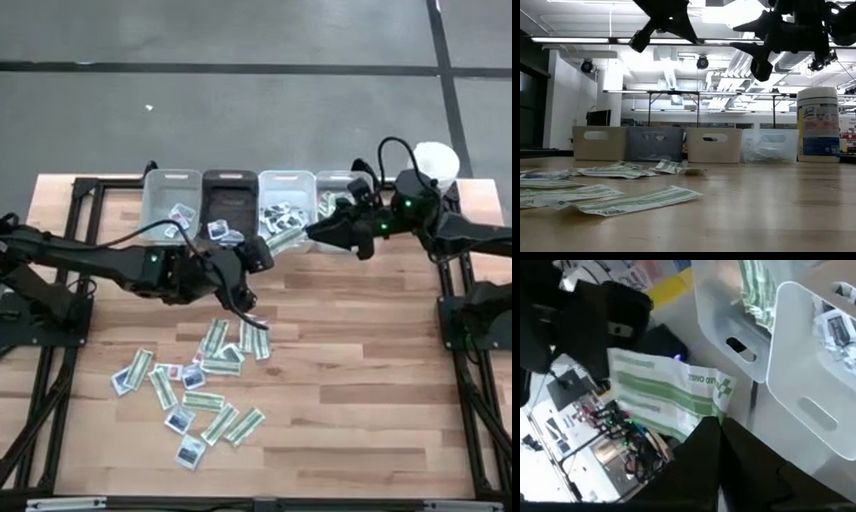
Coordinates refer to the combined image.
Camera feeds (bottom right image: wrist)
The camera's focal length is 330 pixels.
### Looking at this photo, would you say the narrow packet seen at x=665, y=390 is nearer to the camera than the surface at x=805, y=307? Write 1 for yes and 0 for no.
1

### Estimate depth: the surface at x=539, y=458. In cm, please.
Somewhere near 398.6 cm.

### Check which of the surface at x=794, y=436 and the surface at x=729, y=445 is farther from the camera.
That's the surface at x=794, y=436.

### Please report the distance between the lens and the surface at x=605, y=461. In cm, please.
Estimated at 394.0 cm.

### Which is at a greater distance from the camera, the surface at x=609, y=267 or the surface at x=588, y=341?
The surface at x=609, y=267 sits farther back.

